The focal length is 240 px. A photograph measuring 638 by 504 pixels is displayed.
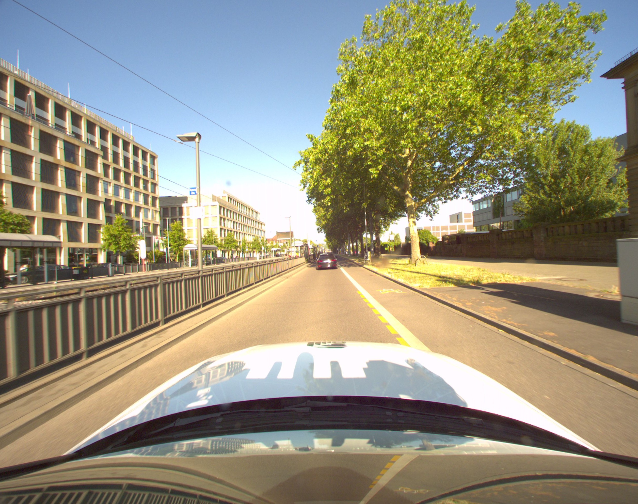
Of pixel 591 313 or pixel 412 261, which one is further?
pixel 412 261

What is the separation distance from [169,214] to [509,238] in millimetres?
90195

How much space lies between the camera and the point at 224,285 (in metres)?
7.45

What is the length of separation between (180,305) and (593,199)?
38.1m

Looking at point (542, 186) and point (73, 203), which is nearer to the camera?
point (542, 186)

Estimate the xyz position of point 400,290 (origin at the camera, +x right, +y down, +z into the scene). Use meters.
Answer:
(2.91, 1.49, 9.07)

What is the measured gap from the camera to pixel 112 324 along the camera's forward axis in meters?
3.62

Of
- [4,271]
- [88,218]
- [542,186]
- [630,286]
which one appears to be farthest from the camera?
[88,218]

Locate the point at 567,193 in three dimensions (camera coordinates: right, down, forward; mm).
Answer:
(26875, -6193, 26307)

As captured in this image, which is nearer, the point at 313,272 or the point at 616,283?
the point at 616,283

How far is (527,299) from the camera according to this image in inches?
244

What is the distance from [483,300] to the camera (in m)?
6.35

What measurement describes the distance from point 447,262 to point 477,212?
240 ft

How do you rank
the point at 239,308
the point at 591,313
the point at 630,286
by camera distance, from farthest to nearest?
the point at 239,308, the point at 591,313, the point at 630,286

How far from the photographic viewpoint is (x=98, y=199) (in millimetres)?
37697

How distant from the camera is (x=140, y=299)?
416 cm

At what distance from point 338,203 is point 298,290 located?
14420mm

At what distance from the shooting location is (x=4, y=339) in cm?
240

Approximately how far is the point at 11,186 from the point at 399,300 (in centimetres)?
4420

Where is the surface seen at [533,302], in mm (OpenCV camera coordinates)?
(5111, 1259, 5818)

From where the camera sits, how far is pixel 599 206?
978 inches

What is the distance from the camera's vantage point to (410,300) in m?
7.27

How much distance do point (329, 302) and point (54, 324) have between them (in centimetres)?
560
